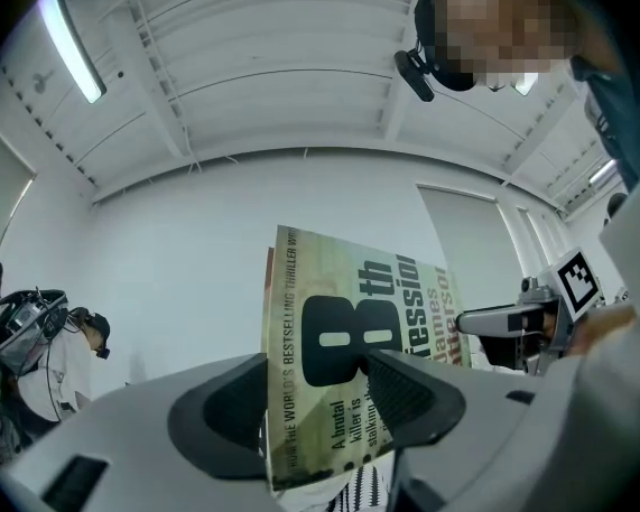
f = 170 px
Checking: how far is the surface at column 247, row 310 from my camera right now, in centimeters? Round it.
approx. 88 cm
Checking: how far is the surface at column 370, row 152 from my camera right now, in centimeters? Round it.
approx. 148 cm
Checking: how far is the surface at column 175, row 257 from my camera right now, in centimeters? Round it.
approx. 100 cm
